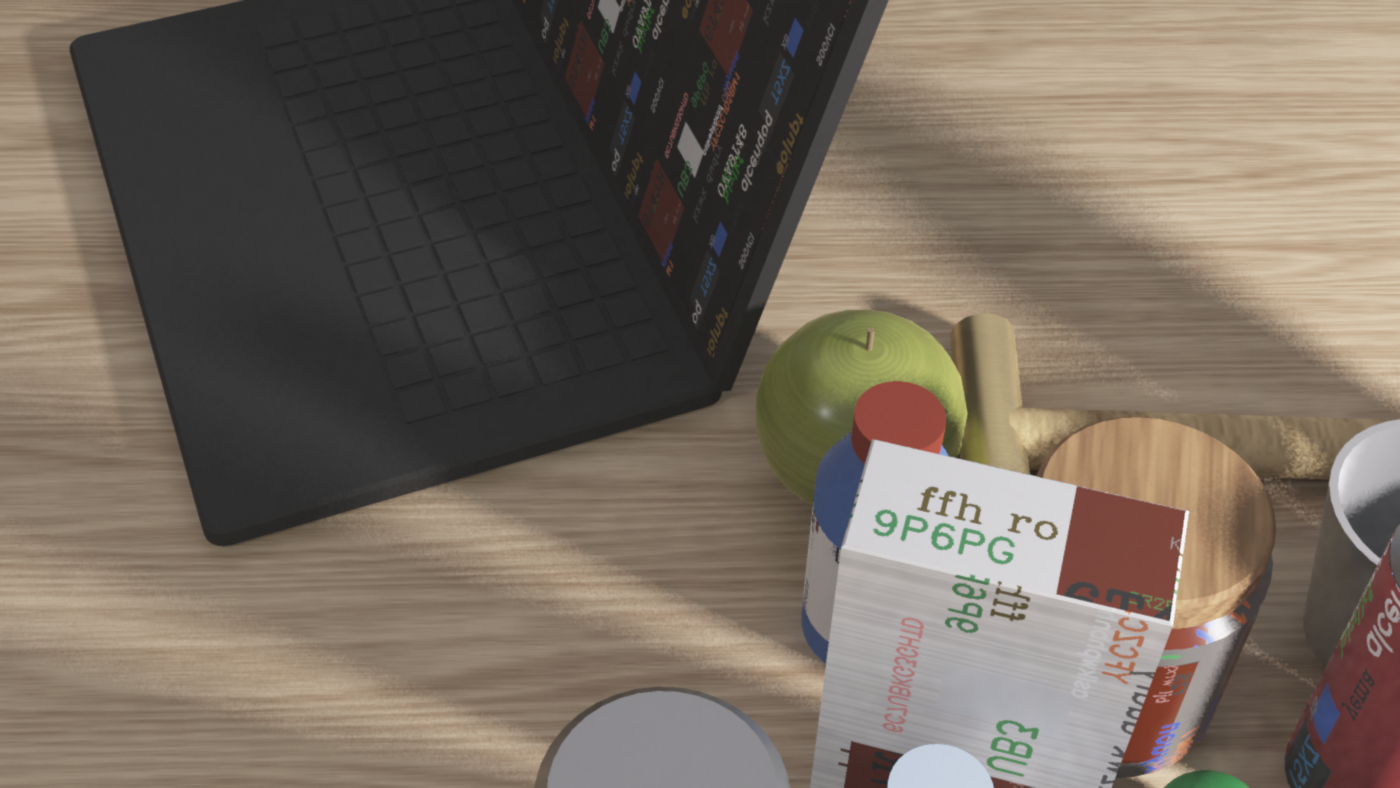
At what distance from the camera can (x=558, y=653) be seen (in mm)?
697

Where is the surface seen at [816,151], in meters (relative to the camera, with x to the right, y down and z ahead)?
(0.042, -0.088, 0.685)

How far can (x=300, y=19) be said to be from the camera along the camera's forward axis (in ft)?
2.99

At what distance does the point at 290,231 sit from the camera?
819 millimetres

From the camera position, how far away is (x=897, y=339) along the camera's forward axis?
70.3 cm

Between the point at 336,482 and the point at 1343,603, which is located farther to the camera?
the point at 336,482

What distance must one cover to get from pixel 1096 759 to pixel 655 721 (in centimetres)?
13.1

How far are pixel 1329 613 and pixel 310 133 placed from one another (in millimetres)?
484

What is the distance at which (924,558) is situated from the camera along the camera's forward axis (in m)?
0.51

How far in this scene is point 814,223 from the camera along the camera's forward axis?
0.85 metres

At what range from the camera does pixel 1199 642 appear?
0.60 m

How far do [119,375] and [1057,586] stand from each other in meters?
0.44

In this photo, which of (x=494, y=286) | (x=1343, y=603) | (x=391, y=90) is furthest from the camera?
(x=391, y=90)

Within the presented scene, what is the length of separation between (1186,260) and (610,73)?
0.27m

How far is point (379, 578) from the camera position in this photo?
717 mm

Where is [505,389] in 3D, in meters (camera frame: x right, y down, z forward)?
(-0.078, -0.002, 0.762)

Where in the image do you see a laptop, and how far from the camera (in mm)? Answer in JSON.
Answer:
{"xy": [451, 224], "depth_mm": 823}

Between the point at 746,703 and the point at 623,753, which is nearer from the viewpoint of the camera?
the point at 623,753
